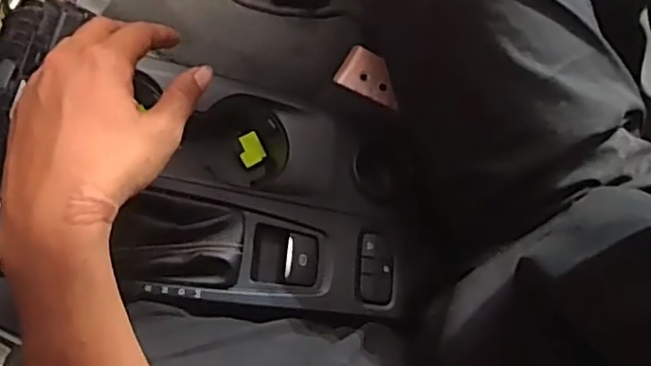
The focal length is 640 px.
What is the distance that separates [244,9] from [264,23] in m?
0.034

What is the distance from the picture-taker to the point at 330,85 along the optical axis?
84.0 centimetres

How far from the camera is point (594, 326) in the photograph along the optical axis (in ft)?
0.848

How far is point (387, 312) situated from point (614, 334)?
0.327m

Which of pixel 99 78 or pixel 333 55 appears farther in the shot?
pixel 333 55

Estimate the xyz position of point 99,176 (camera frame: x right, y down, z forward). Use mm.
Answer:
(-116, -3, 322)

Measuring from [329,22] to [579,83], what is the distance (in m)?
0.472

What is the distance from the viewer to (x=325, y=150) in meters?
0.605

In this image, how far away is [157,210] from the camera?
513 mm

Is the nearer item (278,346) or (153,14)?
(278,346)

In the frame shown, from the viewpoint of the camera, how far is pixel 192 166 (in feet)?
1.883

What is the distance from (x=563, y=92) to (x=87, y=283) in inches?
14.27

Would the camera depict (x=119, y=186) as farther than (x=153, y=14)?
No

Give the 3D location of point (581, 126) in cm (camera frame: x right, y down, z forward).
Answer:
(19.0, -4.2, 49.0)

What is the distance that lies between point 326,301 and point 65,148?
0.936ft

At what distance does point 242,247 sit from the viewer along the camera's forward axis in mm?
539

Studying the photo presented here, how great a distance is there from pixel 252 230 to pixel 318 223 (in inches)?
2.42

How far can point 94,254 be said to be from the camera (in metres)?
0.321

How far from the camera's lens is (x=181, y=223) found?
20.51 inches

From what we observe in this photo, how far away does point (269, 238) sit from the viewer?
0.559 meters

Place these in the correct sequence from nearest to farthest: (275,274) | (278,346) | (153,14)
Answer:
(278,346) → (275,274) → (153,14)

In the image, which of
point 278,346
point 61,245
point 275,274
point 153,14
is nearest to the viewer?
point 61,245

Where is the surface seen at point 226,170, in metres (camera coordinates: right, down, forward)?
(-0.099, -0.013, 0.632)
